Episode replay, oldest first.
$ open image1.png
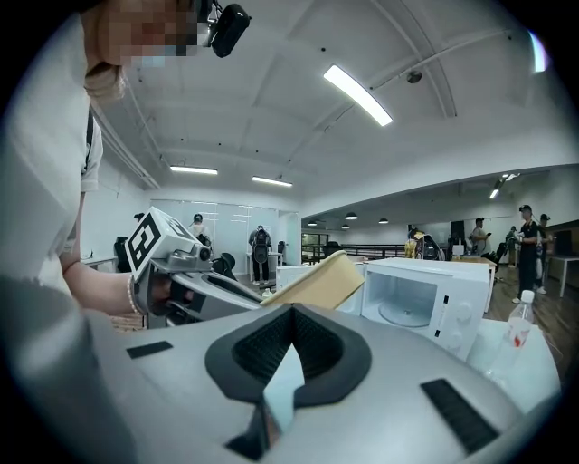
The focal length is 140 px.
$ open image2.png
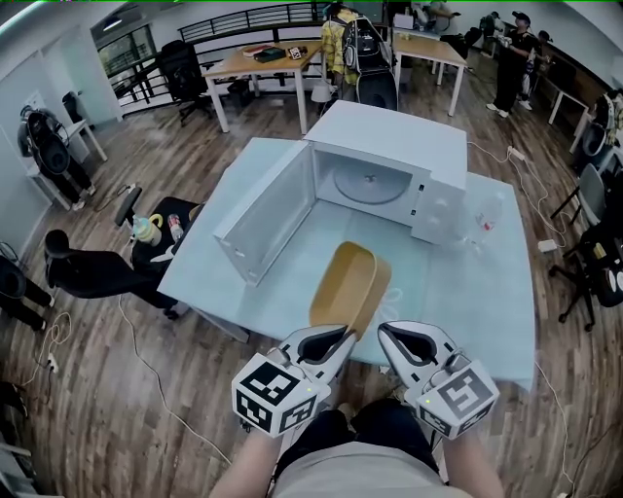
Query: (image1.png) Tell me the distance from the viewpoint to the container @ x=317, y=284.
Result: about 0.4 feet
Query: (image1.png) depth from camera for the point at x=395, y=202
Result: about 13.4 feet
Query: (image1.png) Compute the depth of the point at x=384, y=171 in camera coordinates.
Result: about 8.4 feet
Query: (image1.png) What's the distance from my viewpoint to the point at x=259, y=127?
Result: about 8.6 feet
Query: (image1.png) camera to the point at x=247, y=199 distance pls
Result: about 14.4 feet
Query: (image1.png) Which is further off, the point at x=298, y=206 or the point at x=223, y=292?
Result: the point at x=298, y=206
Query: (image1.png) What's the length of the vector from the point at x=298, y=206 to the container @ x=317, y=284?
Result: about 17.2 feet
